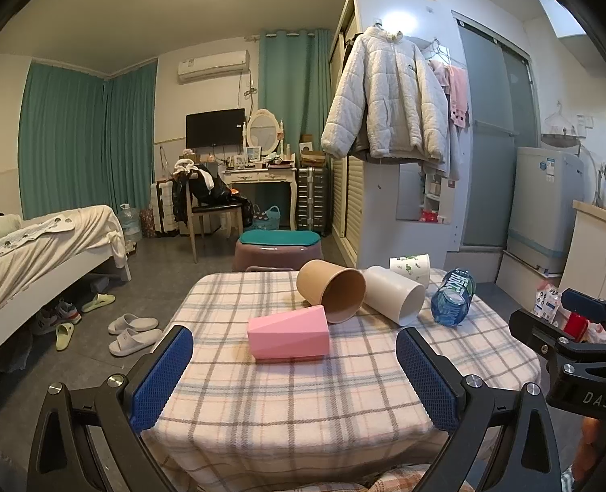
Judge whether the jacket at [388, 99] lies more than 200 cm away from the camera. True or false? false
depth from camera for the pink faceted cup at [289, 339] 27.3 cm
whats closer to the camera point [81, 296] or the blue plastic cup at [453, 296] the blue plastic cup at [453, 296]
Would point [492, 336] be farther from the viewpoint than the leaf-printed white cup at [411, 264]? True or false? false
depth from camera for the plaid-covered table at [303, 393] 23.8 cm
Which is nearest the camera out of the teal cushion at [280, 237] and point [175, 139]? the teal cushion at [280, 237]
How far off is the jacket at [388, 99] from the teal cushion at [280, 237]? 82.8 cm
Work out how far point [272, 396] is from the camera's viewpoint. 23.3 cm
